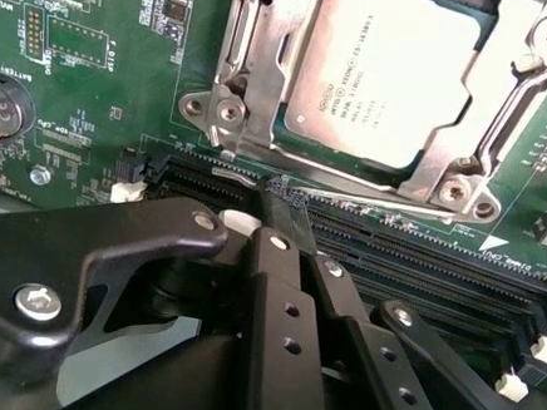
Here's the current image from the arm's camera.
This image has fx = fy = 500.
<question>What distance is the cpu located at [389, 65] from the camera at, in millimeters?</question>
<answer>131 millimeters.</answer>
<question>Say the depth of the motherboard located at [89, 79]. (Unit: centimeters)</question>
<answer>15.8 centimeters.</answer>
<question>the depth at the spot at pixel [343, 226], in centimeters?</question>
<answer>16.4 centimeters.</answer>
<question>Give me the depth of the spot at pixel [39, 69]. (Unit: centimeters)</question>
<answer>15.9 centimeters.</answer>
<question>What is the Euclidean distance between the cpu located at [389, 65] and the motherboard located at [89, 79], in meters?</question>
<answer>0.092 meters.</answer>
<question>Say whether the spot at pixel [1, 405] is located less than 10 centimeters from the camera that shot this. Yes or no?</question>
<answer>Yes.</answer>
